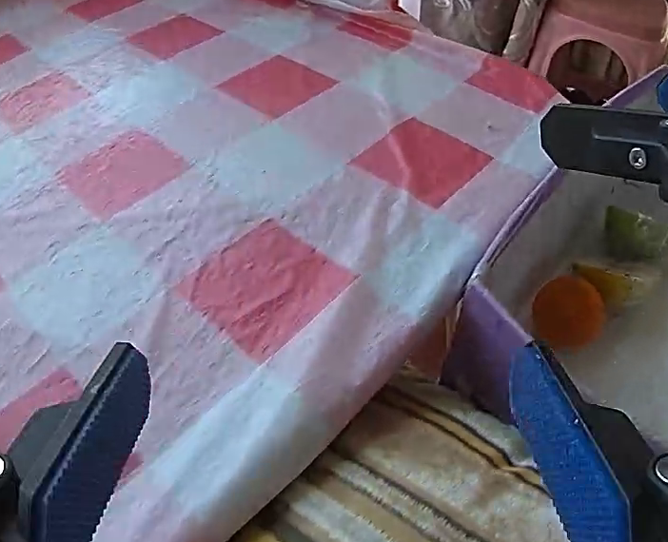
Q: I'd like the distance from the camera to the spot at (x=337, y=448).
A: 21.5 centimeters.
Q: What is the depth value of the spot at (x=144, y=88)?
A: 34.4 centimeters.
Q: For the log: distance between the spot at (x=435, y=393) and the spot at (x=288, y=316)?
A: 7.5 centimeters.
